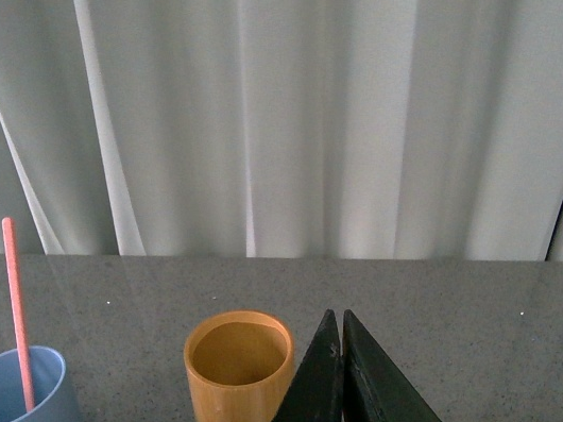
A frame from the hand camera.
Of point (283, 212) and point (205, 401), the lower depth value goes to point (205, 401).
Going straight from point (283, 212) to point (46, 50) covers 367 mm.
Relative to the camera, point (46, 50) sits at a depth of 541 mm.
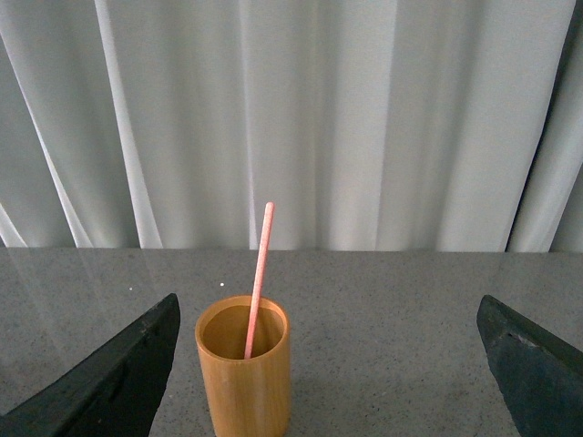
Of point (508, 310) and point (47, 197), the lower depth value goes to point (508, 310).
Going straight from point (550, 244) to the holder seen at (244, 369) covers 610 mm.
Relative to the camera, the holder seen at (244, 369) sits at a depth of 281 mm.
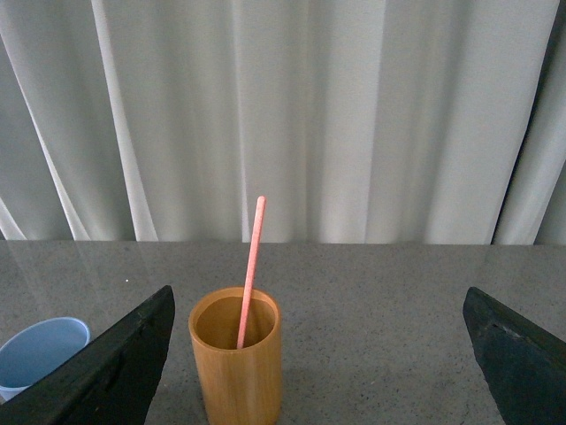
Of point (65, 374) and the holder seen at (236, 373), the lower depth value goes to point (65, 374).
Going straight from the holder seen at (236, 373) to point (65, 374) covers 245 mm.
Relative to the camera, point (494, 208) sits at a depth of 607 mm.
